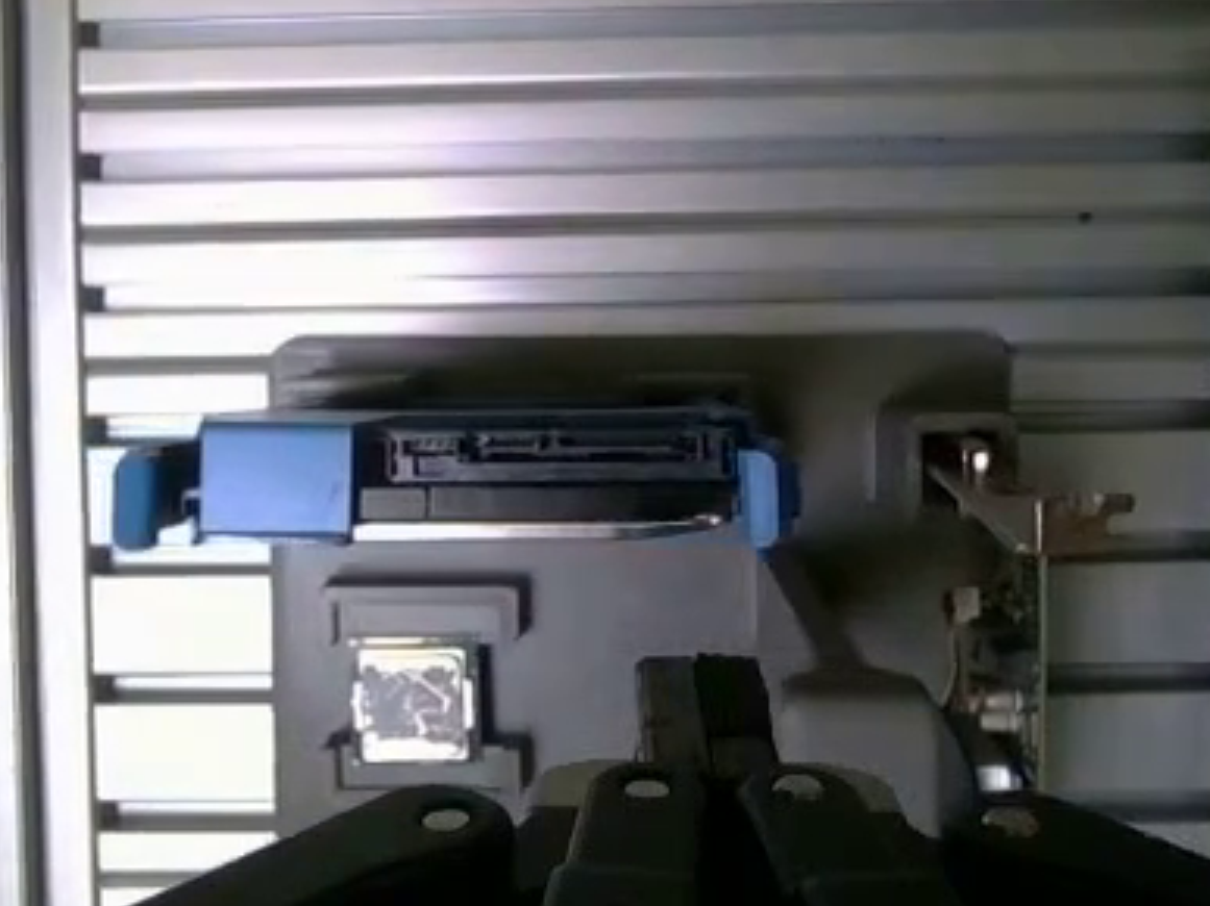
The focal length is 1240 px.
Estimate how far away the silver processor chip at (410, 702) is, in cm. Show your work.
Actual size ~ 3.6 cm
Edge pixels: (351, 702), (476, 702)
Size in the image = 476 - 351 = 125 px
Depth = focal length * actual size / size in the image = 1240 * 3.6 / 125 = 35.7 cm
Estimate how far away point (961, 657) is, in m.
0.31
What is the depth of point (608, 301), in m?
0.37
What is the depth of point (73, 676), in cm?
37.5
